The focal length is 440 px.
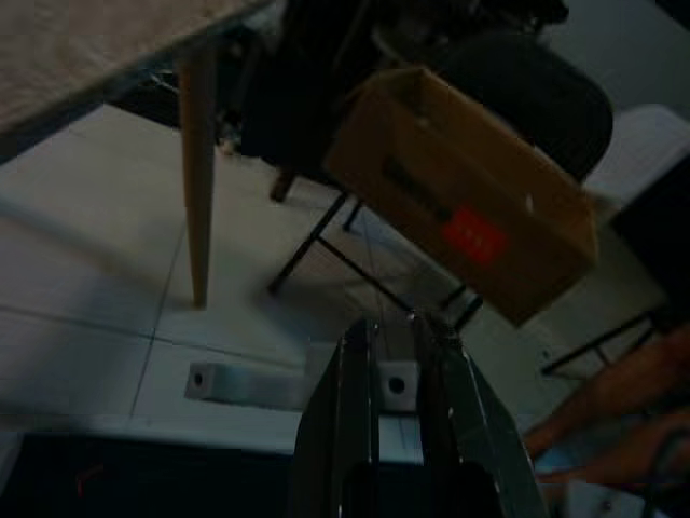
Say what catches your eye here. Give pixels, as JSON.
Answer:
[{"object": "cardboard box", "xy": [465, 200]}]

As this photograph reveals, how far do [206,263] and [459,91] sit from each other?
2.236 feet

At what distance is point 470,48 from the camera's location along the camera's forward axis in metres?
1.000

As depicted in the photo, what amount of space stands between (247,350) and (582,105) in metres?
0.913

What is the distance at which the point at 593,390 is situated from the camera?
3.634 ft

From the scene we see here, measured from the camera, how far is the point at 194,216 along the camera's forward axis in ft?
2.466

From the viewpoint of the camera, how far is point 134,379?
2.710 feet

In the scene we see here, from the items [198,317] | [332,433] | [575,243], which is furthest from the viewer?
[198,317]

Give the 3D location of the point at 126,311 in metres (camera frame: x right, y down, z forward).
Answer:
(-0.470, 0.111, 0.915)

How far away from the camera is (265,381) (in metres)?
0.107

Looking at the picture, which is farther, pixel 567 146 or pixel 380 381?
pixel 567 146

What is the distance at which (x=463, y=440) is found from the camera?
6.9 cm

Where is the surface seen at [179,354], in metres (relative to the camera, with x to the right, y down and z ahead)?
(-0.349, 0.196, 0.890)

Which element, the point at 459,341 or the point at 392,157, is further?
the point at 392,157

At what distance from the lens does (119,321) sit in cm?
89.0

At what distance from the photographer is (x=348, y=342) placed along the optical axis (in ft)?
0.317

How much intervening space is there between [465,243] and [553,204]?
0.289m
